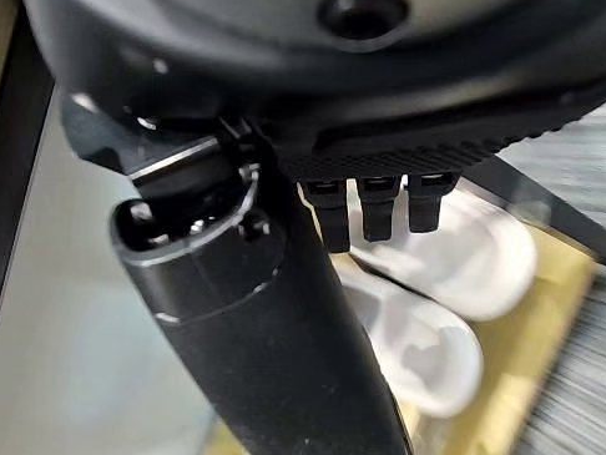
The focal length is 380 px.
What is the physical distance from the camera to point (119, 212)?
0.213 ft

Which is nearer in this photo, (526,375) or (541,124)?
(541,124)

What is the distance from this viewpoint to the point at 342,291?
0.249 feet

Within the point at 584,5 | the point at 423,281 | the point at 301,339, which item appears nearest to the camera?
the point at 584,5

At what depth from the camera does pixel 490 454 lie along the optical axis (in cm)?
41.1

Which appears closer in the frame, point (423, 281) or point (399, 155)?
point (399, 155)

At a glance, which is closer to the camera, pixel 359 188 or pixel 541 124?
pixel 541 124

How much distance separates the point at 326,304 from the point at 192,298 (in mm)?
23

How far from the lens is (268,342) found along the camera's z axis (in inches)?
2.51

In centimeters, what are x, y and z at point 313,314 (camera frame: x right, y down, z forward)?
(0.2, 1.5, 6.6)

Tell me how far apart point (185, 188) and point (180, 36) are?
2.2cm

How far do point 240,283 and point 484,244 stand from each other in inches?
10.32

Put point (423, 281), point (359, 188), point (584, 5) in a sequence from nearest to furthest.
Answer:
1. point (584, 5)
2. point (359, 188)
3. point (423, 281)

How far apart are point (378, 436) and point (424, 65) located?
73mm

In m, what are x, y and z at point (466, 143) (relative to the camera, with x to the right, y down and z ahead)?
(0.027, -0.014, 0.063)

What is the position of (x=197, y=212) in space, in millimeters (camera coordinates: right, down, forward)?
(-17, -2, 65)

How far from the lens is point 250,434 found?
0.231 feet

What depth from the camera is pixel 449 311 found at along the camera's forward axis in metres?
0.293

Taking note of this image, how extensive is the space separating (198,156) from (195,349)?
3.1 cm

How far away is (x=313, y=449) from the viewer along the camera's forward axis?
74 millimetres

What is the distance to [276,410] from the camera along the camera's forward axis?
6.9cm

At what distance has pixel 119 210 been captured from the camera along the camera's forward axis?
65mm

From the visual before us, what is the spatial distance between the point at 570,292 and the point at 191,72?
19.07 inches
